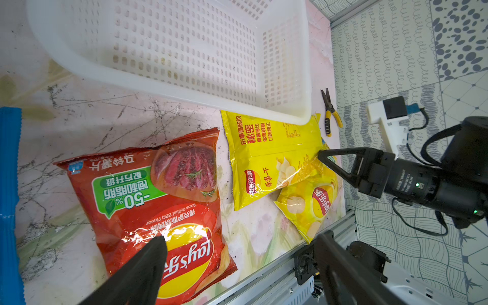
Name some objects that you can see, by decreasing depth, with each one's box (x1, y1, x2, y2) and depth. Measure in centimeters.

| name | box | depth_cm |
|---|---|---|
| yellow black pliers | [321, 88, 343, 137] | 59.4 |
| white plastic basket | [27, 0, 311, 125] | 37.5 |
| red chip bag | [55, 128, 237, 305] | 17.0 |

